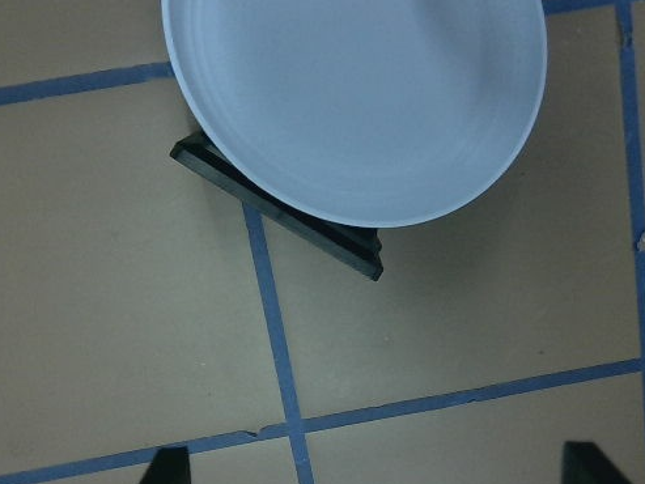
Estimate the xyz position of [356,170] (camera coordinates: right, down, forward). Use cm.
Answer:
(1.9, -3.9, 33.2)

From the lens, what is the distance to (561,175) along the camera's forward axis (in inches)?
14.94

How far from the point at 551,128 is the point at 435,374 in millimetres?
173

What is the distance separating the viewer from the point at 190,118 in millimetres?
356

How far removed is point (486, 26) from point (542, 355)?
21.3 cm

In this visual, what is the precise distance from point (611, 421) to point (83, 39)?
416mm

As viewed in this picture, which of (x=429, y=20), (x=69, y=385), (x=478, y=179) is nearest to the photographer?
(x=478, y=179)

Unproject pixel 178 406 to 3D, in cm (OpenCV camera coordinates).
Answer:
(-9.3, 10.6, 39.0)

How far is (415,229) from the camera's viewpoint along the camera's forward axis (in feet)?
1.246

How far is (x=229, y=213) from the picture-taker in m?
0.369

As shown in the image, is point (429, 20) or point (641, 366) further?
point (641, 366)

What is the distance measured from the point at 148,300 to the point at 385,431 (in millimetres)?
177

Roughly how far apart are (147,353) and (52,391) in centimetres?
6.4

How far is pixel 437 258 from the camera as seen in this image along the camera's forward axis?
15.12 inches

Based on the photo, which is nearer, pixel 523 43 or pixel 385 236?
pixel 523 43

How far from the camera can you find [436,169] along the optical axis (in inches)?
12.83

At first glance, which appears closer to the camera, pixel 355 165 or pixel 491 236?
pixel 355 165

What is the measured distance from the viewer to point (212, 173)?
30.4cm

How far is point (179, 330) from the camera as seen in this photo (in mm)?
381

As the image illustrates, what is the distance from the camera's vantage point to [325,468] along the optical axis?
406 mm

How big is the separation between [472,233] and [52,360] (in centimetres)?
27.5

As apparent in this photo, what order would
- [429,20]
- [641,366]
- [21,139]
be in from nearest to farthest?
[429,20], [21,139], [641,366]

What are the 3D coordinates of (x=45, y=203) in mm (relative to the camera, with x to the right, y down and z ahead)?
(-164, -23, 359)
